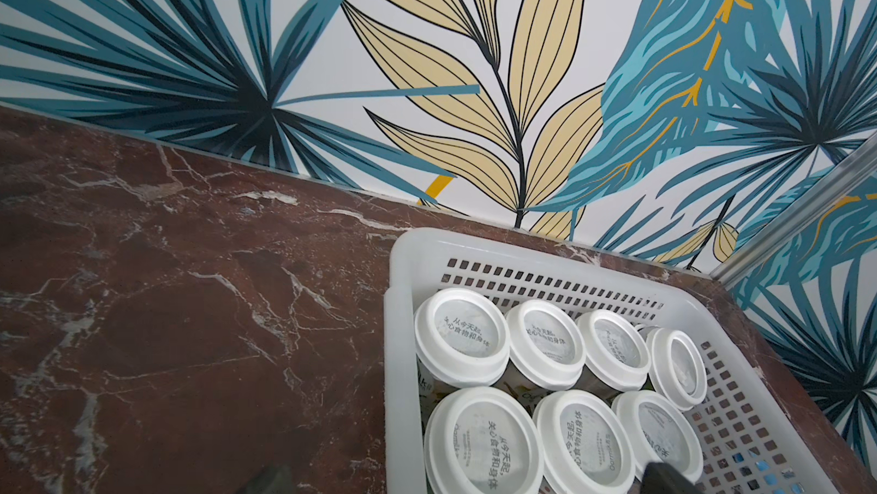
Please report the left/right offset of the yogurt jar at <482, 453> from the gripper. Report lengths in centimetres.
1.0 cm right
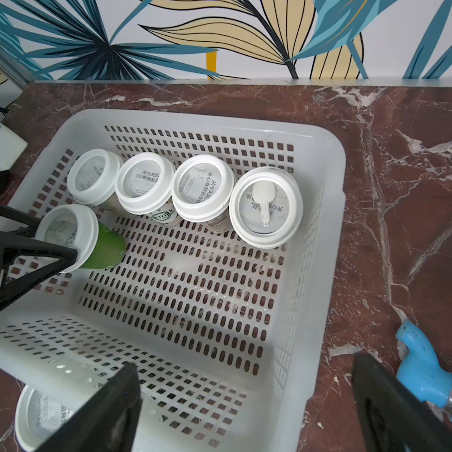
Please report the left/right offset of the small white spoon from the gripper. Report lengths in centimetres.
1.5 cm right
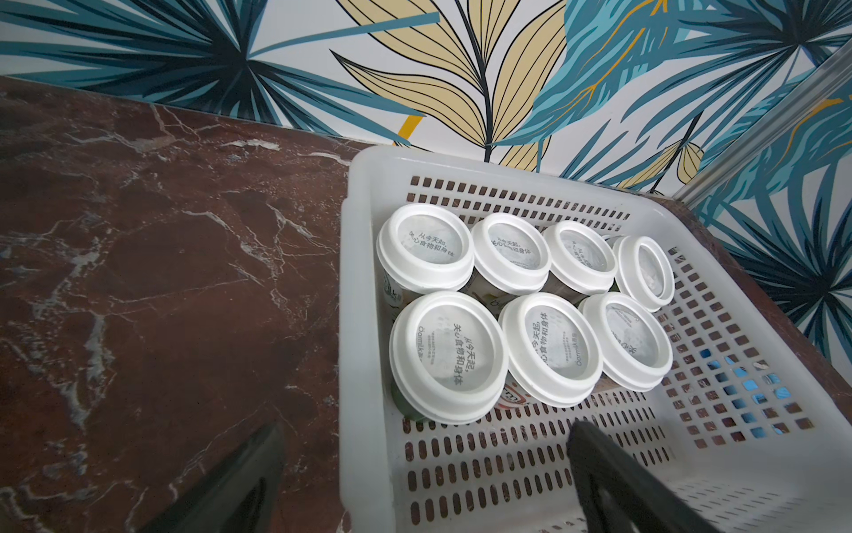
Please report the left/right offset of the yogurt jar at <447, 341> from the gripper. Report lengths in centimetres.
1.4 cm right
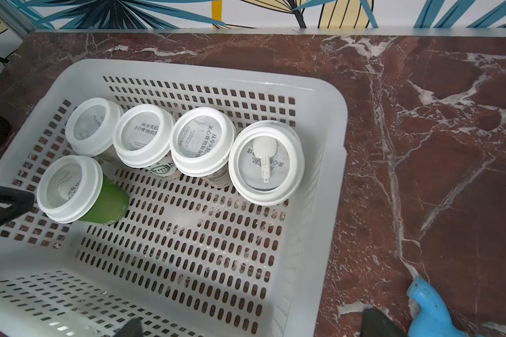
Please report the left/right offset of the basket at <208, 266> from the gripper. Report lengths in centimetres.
5.1 cm left
